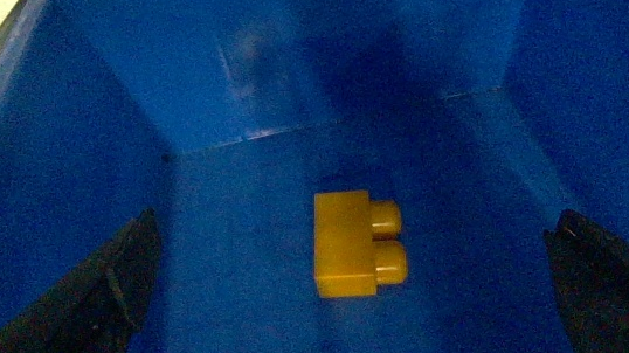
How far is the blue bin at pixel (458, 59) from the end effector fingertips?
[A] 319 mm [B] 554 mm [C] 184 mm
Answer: A
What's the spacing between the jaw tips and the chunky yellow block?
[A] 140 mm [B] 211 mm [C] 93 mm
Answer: B
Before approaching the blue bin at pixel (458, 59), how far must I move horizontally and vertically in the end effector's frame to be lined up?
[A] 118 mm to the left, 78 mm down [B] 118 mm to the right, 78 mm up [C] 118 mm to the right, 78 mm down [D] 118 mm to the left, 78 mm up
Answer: C
